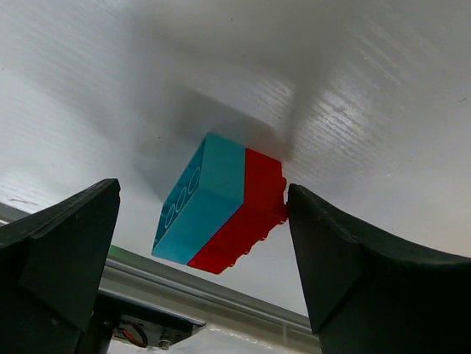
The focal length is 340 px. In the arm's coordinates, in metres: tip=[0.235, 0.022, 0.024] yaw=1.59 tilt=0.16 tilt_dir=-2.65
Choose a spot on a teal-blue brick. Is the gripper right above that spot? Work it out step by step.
Teal-blue brick: at (208, 194)
Spot straight below the gripper: (201, 189)
Error right in the picture ≈ 0.005 m
Error up in the picture ≈ 0.014 m
Picture right, in the arm's axes = (cos(yaw), sin(yaw)) = (cos(1.59), sin(1.59)) = (-0.019, 1.000)
Picture up, in the arm's axes = (-sin(yaw), cos(yaw)) = (-1.000, -0.019)
Move = error right × picture right + error up × picture up = 0.005 × (-0.019, 1.000) + 0.014 × (-1.000, -0.019) = (-0.014, 0.005) m
Goal = tip + move = (0.235, 0.022) + (-0.014, 0.005) = (0.221, 0.027) m
Length of the move = √((-0.014)² + 0.005²) = 0.015 m
Lined up (within 0.02 m)? 0.015 < 0.02, so yes
